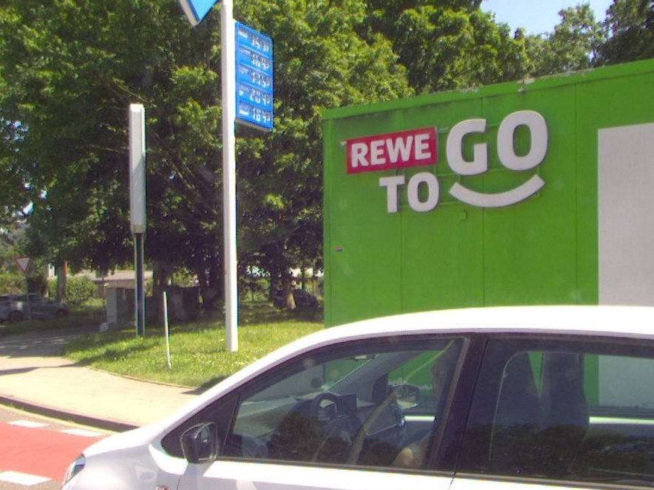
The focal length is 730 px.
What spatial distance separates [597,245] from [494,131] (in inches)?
71.2

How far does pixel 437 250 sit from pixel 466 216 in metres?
0.56

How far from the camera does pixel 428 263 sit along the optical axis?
31.5 ft

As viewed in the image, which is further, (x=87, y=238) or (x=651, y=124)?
(x=87, y=238)

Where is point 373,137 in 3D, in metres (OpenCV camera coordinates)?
(0.61, -1.37, 9.94)

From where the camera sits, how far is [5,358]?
54.0 ft

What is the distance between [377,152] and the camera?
9909 mm

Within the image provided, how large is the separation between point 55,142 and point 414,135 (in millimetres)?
18737

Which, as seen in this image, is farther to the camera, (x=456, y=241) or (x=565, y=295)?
(x=456, y=241)

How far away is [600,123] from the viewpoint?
8648 mm

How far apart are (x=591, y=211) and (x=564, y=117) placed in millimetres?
1115

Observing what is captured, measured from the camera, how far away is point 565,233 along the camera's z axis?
28.8 ft

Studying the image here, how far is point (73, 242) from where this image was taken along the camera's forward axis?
21575 mm

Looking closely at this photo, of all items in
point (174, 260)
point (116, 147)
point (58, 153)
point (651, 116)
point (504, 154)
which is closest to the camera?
point (651, 116)

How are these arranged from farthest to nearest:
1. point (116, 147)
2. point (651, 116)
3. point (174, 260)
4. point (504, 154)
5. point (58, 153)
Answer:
point (174, 260), point (116, 147), point (58, 153), point (504, 154), point (651, 116)

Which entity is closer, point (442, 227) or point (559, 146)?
point (559, 146)

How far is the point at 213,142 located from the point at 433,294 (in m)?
9.01

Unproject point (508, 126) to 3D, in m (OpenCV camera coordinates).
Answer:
(2.18, -1.35, 9.04)

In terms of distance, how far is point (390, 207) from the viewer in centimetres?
975

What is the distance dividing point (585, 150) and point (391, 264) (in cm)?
273

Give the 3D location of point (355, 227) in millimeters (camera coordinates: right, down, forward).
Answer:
(387, -226, 10139)

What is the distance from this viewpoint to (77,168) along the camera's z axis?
21094mm

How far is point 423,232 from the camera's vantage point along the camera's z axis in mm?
9656
